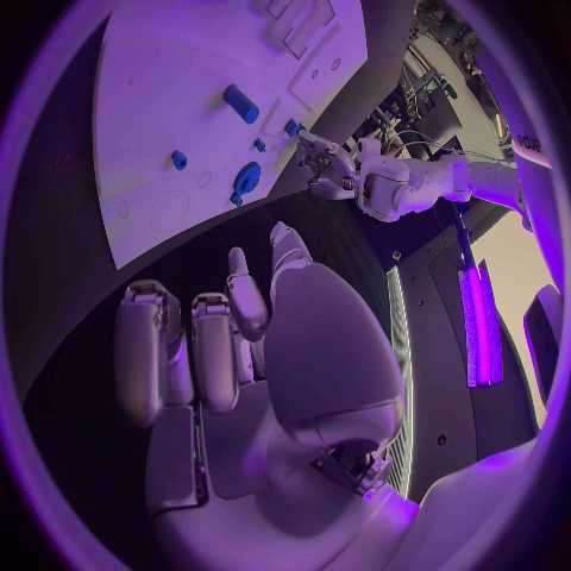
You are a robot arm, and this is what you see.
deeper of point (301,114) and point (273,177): Point (273,177).
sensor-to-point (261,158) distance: 27.4cm.
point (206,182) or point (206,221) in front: Point (206,182).
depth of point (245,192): 29.4cm.
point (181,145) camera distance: 12.1cm.
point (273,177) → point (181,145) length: 30.6cm.
